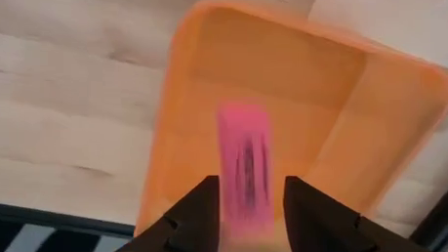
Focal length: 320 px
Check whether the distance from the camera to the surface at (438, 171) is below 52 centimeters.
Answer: yes
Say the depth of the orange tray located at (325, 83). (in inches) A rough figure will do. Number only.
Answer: 8
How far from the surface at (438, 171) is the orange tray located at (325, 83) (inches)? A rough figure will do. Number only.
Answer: 5
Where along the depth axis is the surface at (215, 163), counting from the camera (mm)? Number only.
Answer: 224
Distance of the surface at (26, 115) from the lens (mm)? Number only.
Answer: 209
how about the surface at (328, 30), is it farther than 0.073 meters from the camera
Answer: yes
